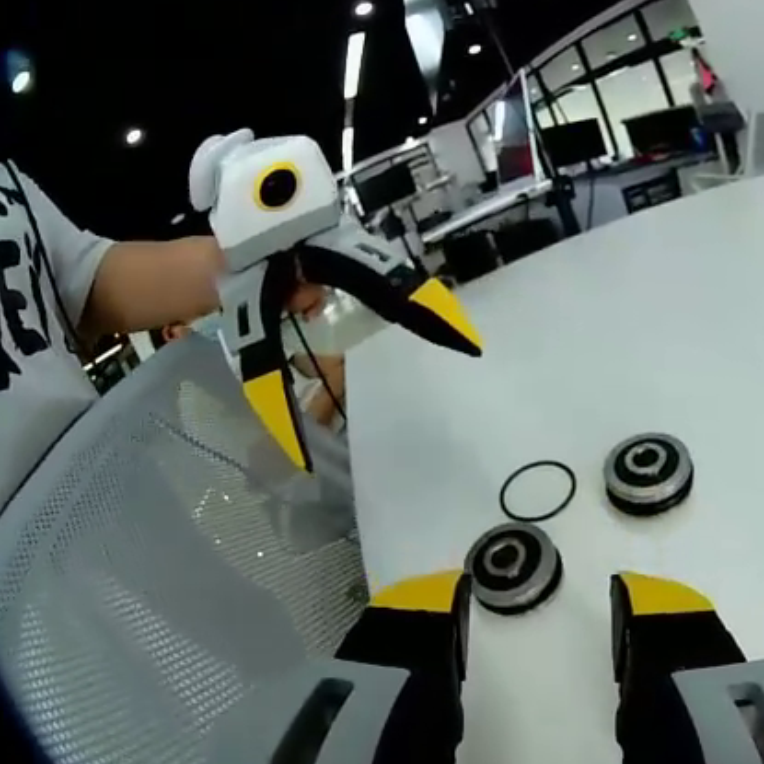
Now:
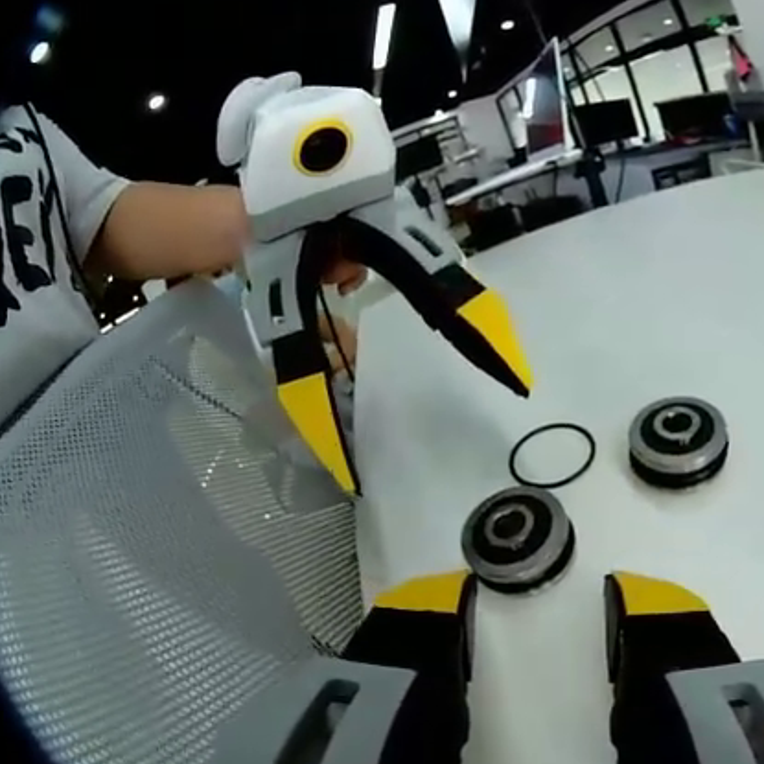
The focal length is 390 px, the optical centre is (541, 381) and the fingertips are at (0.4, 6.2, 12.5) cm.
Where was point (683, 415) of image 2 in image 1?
[651, 450]
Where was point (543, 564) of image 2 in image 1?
[536, 589]
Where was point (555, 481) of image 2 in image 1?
[541, 514]
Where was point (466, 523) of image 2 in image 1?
[467, 556]
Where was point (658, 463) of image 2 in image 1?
[630, 494]
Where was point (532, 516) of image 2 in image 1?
[524, 549]
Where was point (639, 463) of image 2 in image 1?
[614, 495]
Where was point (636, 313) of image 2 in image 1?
[609, 348]
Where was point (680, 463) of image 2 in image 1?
[651, 493]
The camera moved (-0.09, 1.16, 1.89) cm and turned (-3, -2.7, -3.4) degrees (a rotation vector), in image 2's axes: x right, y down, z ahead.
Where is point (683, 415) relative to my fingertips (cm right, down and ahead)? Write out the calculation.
Match in image 1: (651, 450)
Lens distortion: small
Without the rotation = (651, 450) rotated by (3, 2.7, 3.4) degrees = (666, 437)
Disparity in y = 437 − 415 = 22 px
Pixels from centre = 437 − 381 = 56 px
Depth = (focal length × move down − pixels from centre × move ahead) / disparity = (390 × 1.16 − 56 × 1.89) / 22 = (452.4 − 105.84) / 22 = 346.56 / 22 = 15.8 cm
Right of the camera ≈ 6.0 cm
Down from the camera ≈ 1.4 cm
From the fingertips = (right, down, depth) − fingertips = (6.0, 1.4, 15.8) − (0.4, 6.2, 12.5) = (5.6, -4.8, 3.3) cm
Would the fingertips close on that exact spot? no
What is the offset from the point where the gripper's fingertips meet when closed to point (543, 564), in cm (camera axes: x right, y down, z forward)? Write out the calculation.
Match in image 1: (536, 589)
Lens distortion: too large to triangulate
Depth ≈ 12.2 cm
Right of the camera ≈ 0.1 cm
Down from the camera ≈ 6.2 cm
From the fingertips = (right, down, depth) − fingertips = (0.1, 6.2, 12.2) − (0.4, 6.2, 12.5) = (-0.3, 0.0, -0.3) cm
Would the fingertips close on that exact spot? yes
